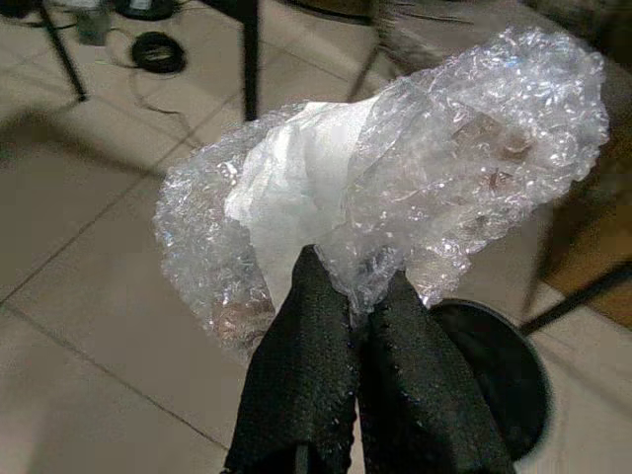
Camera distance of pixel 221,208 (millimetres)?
Maybe 131 mm.
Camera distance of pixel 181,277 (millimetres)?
Maybe 129 mm.
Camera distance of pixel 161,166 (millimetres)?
Maybe 955 mm.
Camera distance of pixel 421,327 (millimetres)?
Maybe 67 mm.
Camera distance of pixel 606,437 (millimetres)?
Maybe 812 mm.
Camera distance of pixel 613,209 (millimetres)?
Maybe 811 mm.
